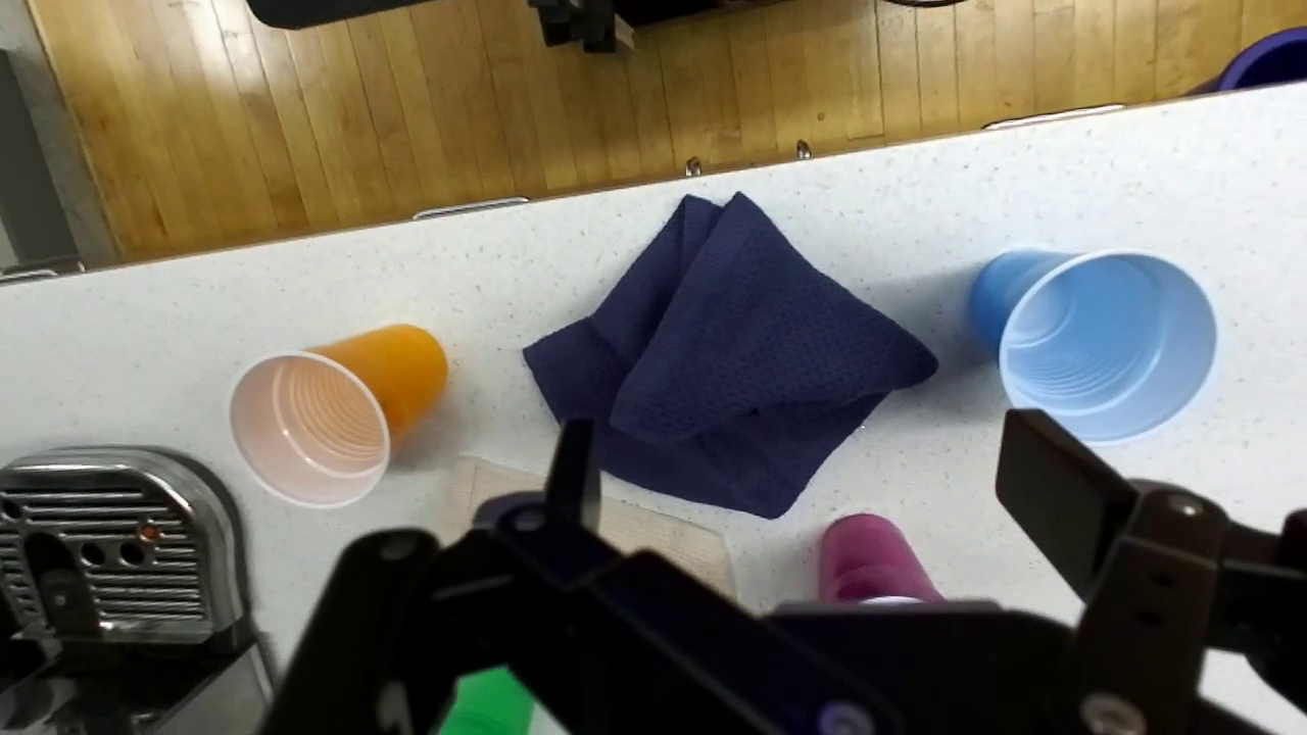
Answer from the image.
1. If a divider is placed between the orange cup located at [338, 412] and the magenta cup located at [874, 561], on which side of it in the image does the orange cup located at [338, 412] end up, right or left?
left
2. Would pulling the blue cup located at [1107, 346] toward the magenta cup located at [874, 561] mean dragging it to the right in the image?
no
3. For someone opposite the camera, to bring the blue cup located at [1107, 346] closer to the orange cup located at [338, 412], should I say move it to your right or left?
right
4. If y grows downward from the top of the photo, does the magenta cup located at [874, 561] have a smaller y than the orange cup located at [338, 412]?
no
